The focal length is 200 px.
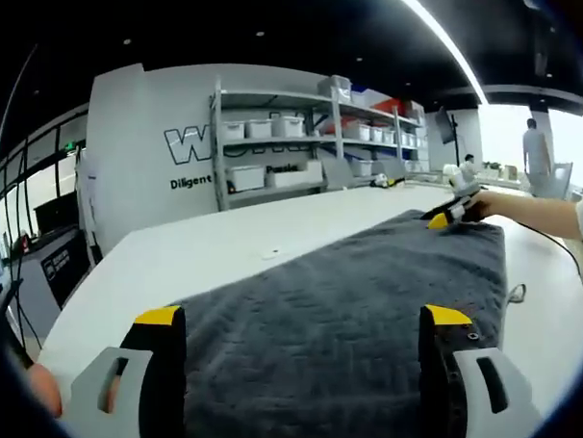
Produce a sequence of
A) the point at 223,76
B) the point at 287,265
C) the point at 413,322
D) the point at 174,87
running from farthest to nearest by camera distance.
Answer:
the point at 223,76 → the point at 174,87 → the point at 287,265 → the point at 413,322

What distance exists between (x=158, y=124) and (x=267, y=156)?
5.181 feet

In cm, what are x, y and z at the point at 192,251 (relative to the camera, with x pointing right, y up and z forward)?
(-23.6, -7.7, 44.1)

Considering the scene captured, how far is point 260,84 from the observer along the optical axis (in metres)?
2.469

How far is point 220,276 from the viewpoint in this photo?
1.040 ft

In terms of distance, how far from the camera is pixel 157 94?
177.5 cm

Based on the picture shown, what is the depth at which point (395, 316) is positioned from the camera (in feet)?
0.578

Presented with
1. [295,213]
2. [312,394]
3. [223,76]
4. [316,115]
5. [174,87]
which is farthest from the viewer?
[316,115]

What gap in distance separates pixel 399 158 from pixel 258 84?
2.756 metres

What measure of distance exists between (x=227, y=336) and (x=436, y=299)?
23.9cm

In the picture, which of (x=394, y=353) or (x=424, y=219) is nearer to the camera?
(x=394, y=353)

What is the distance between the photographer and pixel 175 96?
6.315 feet

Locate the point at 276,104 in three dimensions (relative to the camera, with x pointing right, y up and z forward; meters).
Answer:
(-0.217, 1.555, 2.452)

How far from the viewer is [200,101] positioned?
2.126 m

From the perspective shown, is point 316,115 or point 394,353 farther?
point 316,115

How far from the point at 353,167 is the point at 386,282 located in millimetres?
3143

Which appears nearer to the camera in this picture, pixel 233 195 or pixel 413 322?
pixel 413 322

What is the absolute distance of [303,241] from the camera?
17.68 inches

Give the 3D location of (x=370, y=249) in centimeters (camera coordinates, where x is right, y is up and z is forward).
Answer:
(14.5, -5.6, 34.9)

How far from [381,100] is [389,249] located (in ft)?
15.938

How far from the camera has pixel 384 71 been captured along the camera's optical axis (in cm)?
281.5

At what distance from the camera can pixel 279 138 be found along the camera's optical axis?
2112 millimetres

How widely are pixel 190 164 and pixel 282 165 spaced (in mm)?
1283
